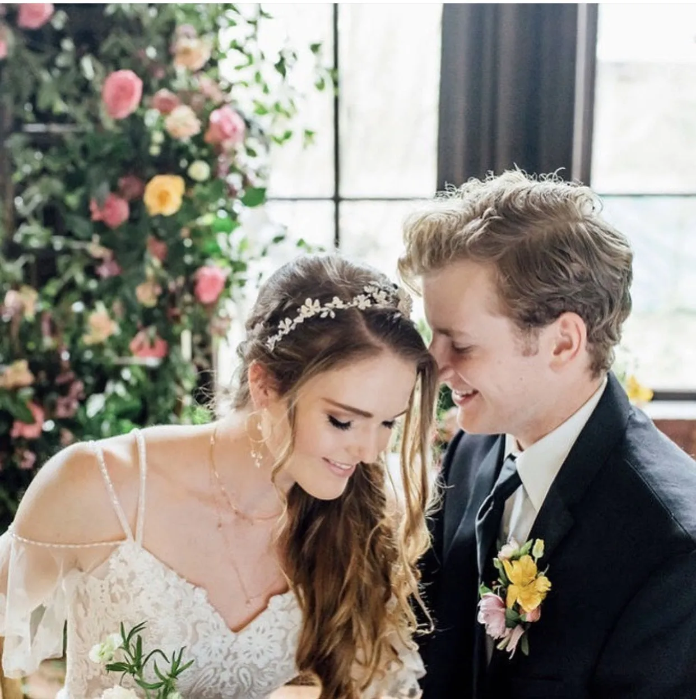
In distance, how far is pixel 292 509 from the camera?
5.30ft

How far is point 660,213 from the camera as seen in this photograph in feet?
8.52

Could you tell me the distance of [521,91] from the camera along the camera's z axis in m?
2.31

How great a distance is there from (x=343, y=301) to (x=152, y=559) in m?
0.56

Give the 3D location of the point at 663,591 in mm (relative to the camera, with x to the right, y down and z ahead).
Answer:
(454, 349, 1274)

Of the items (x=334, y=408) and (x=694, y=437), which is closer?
(x=334, y=408)

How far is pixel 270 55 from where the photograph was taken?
2.35 m

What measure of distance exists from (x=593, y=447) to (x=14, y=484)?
156cm

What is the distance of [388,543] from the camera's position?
1659mm

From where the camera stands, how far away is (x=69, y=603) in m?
1.56

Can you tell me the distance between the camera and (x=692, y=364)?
269 cm

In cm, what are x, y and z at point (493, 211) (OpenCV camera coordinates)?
(24, -23, 147)

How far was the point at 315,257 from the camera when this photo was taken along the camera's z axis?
1.44 m

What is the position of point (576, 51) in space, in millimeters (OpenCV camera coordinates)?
(596, -774, 2301)

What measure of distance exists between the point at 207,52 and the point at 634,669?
1679 millimetres

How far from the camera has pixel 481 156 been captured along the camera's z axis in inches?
92.4

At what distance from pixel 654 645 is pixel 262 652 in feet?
2.19

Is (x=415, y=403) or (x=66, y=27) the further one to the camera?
(x=66, y=27)

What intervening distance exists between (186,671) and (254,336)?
1.92 feet

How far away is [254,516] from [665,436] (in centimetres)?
74
